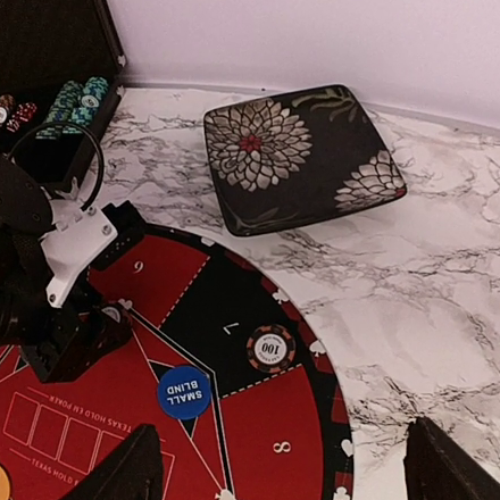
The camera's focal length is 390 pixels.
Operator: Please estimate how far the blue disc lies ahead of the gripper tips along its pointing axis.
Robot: About 17.3 cm.
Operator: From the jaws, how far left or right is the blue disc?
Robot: About 8.3 cm to the left.
